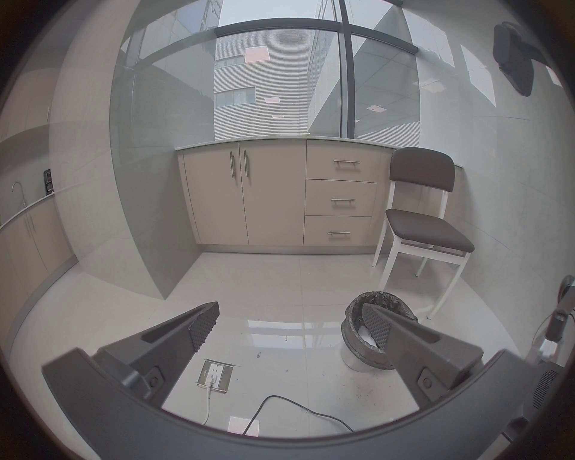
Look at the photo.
**Question:** How do the spot at (421, 295) and the spot at (349, 258) compare, which is closer to the camera?
**Answer:** the spot at (421, 295)

**Question:** Farther one, the spot at (320, 113) or the spot at (349, 172)?
**Answer:** the spot at (320, 113)

**Question:** Is the camera more than 400 millimetres away from the spot at (305, 86)? Answer yes or no.
**Answer:** yes

**Question:** The spot at (333, 228) to the spot at (241, 227), how far (mm)?
**Answer:** ~603 millimetres

**Question:** Quick one: depth of the spot at (333, 228) (mm)?
**Answer:** ~994 millimetres

**Question:** How far back from the lens is the spot at (241, 227) (mm)?
**Answer:** ~1002 millimetres

**Question:** Tell me how far it is between the spot at (320, 113) and the spot at (305, 86). Give it in mm.
**Answer:** ~283 millimetres

**Question:** how far between the spot at (349, 258) and the spot at (349, 172)
Give it in mm.
**Answer:** ~622 millimetres

